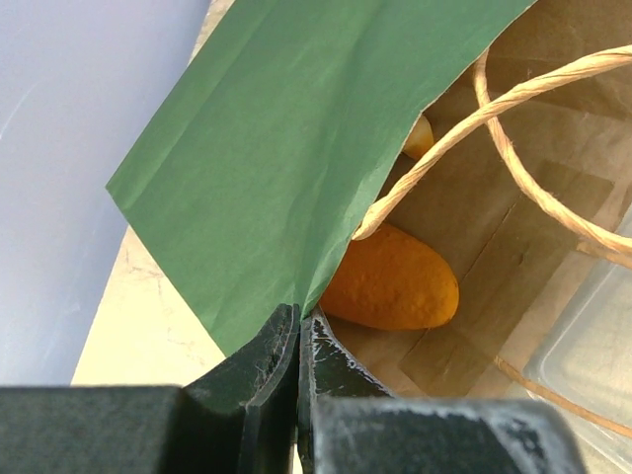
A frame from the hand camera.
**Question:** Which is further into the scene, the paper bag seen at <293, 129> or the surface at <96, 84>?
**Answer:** surface at <96, 84>

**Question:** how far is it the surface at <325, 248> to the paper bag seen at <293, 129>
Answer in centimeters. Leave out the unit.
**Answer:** 6.4

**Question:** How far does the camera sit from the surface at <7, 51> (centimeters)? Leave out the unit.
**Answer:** 38.0

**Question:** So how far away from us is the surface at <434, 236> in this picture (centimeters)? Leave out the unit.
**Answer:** 26.9

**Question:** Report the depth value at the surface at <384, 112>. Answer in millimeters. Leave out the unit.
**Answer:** 151

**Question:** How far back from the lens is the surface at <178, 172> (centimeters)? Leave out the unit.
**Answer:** 23.0

